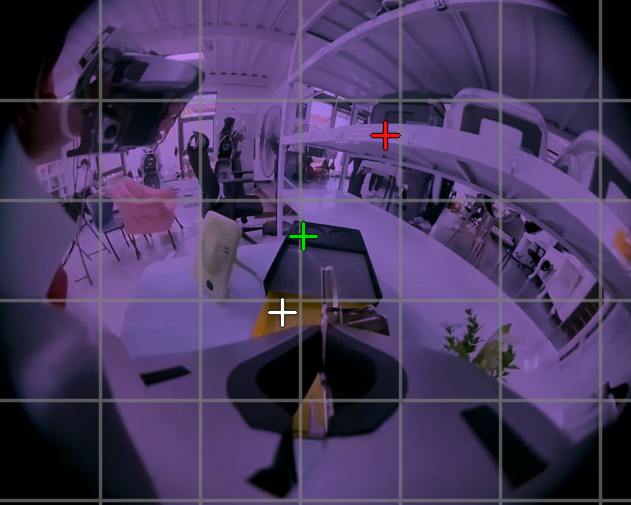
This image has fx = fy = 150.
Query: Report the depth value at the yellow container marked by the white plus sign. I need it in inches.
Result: 10 inches
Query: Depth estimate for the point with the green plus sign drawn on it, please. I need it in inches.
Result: 15 inches
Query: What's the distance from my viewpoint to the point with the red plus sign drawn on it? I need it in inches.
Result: 12 inches
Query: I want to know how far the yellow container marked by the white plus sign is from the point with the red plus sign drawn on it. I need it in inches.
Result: 18 inches
